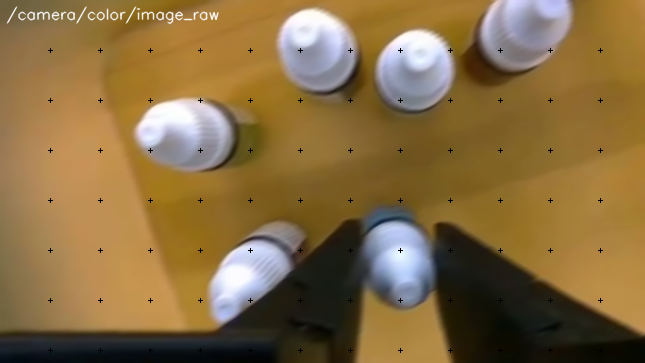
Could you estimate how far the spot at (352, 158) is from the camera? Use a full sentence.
The picture puts the spot at (352, 158) at a depth of 0.138 meters.
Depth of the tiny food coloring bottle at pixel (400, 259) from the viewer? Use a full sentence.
The depth at the tiny food coloring bottle at pixel (400, 259) is 0.093 meters.
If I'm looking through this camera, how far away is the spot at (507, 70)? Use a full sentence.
The range from the camera to the spot at (507, 70) is 0.101 meters.
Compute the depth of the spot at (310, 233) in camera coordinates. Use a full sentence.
The depth at the spot at (310, 233) is 0.142 meters.
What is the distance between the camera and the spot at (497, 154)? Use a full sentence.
The distance between the camera and the spot at (497, 154) comes out to 0.130 meters.
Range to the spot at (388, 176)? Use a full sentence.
The camera is separated from the spot at (388, 176) by 0.136 meters.
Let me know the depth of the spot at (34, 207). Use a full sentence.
The spot at (34, 207) lies at roughly 0.156 meters from the camera.
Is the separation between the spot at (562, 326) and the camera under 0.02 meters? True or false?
false
